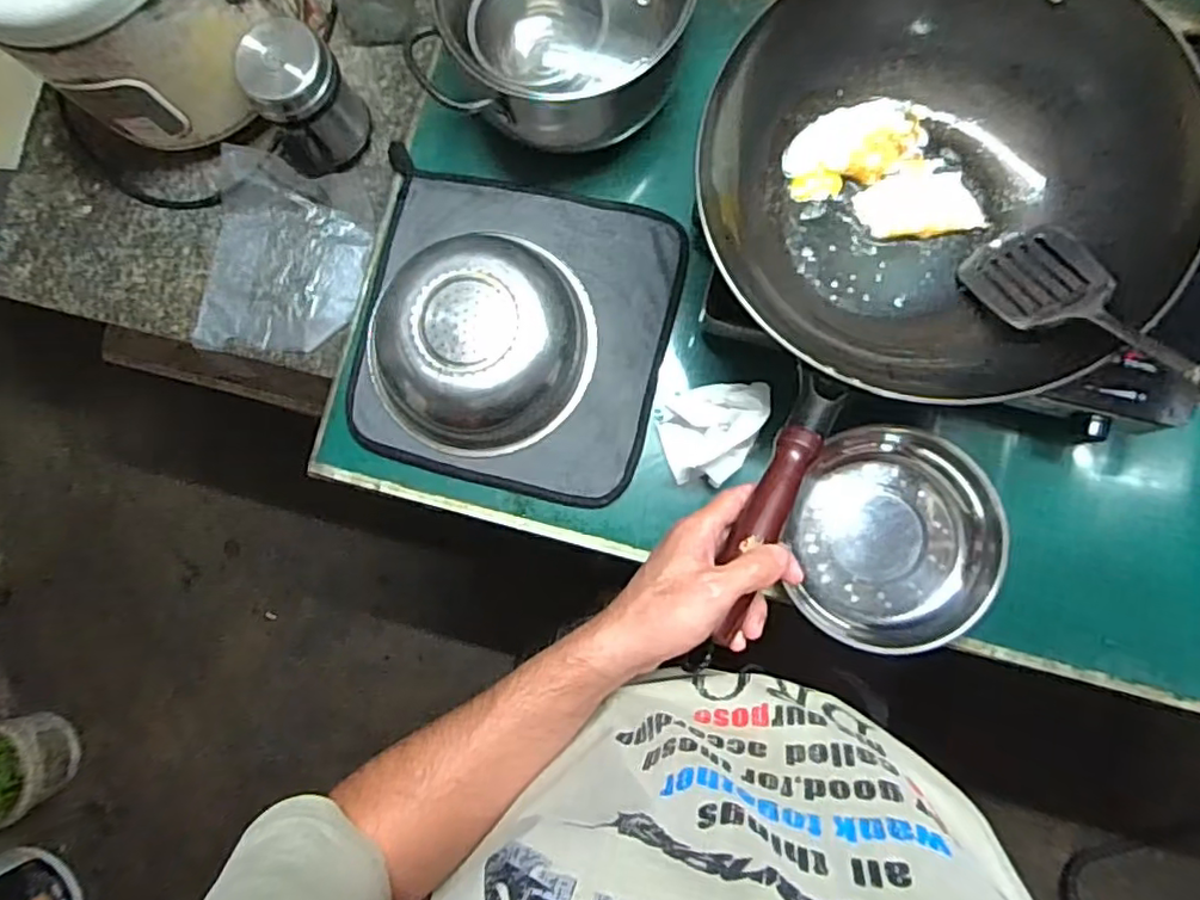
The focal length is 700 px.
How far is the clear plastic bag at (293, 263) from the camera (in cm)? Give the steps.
Edges: (278, 156), (246, 354)
True span ≈ 20.6 cm
Apparent span = √((278 − 246)² + (354 − 156)²) = 201 px
Distance from the camera = focal length × true span ÷ apparent span = 700 × 20.6 ÷ 201 = 71.7 cm
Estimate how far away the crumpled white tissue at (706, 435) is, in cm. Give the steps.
Edges: (656, 413), (771, 413)
True span ≈ 10.2 cm
Apparent span = 771 − 656 = 115 px
Distance from the camera = focal length × true span ÷ apparent span = 700 × 10.2 ÷ 115 = 62.1 cm
